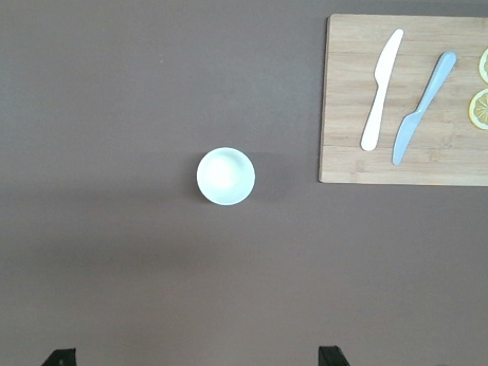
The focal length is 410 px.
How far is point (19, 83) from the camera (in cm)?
59.7
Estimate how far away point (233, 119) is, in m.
0.609
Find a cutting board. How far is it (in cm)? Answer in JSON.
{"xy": [455, 150], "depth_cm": 60.8}
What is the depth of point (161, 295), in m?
0.653
